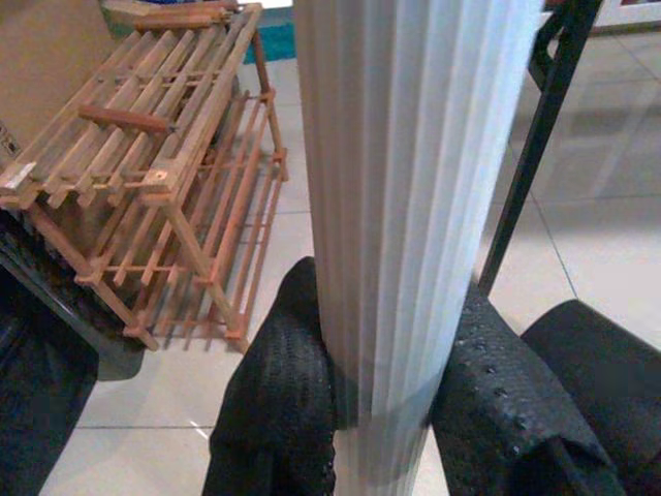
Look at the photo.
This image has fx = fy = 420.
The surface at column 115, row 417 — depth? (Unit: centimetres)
I'd estimate 78.4 centimetres.

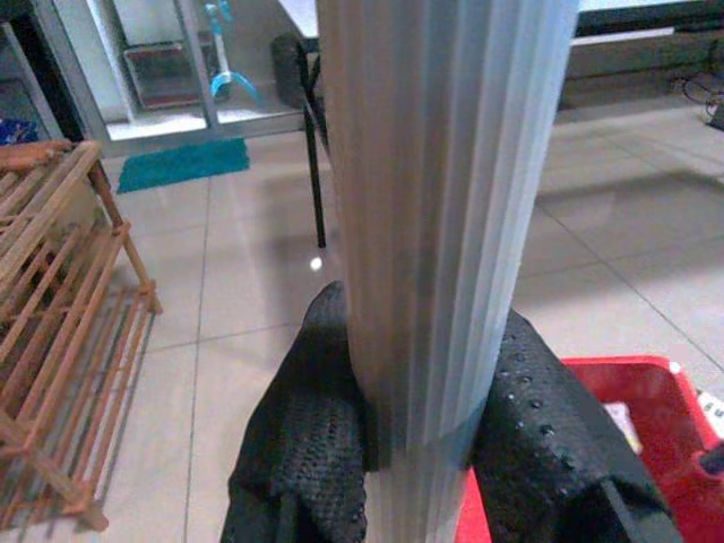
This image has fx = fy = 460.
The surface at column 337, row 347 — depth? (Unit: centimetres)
I'd estimate 6.9 centimetres.

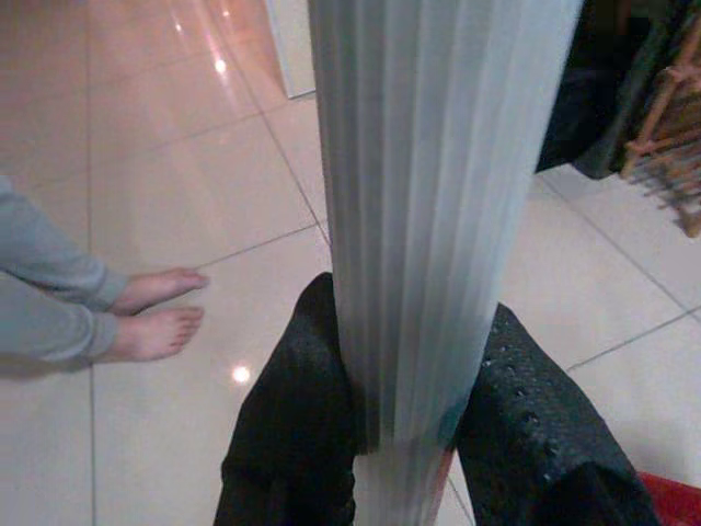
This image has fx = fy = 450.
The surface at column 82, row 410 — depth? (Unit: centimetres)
I'd estimate 83.6 centimetres.

